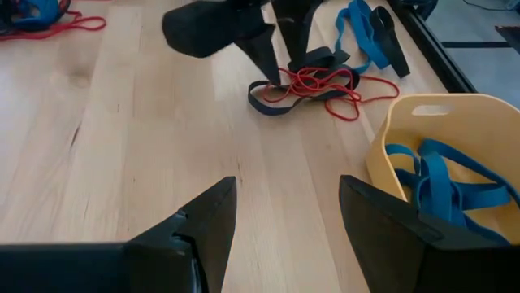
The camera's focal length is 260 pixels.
Prompt: Along the line the hand is pointing, how far ahead of the fingertips does the yellow rounded plastic tub located at <422, 130> lie?
Response: 18.3 cm.

Prompt: To center the gripper on the yellow rounded plastic tub located at <422, 130>, go left or right?
Response: Right.

